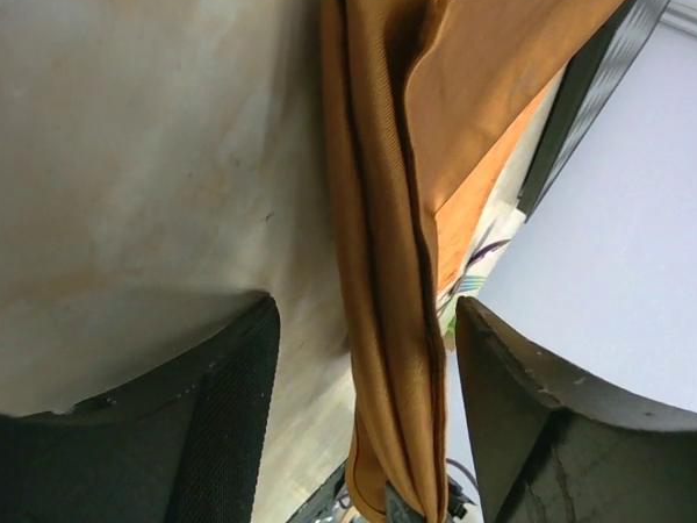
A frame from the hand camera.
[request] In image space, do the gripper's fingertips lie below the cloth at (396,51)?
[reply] Yes
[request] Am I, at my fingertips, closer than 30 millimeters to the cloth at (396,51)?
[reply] No
